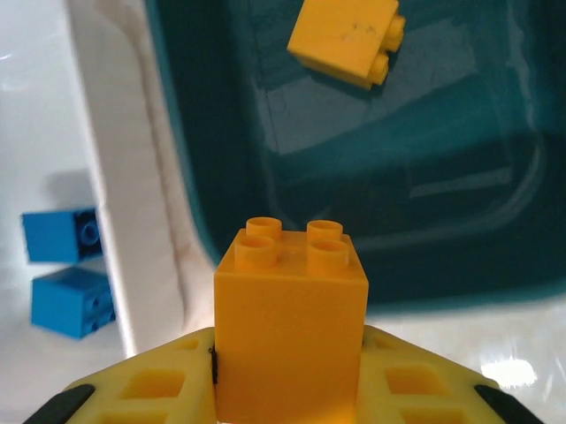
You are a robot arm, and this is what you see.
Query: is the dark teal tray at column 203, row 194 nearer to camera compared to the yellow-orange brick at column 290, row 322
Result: No
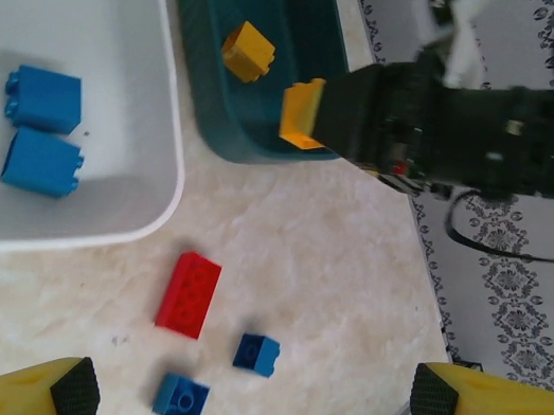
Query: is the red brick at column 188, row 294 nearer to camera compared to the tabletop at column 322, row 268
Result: Yes
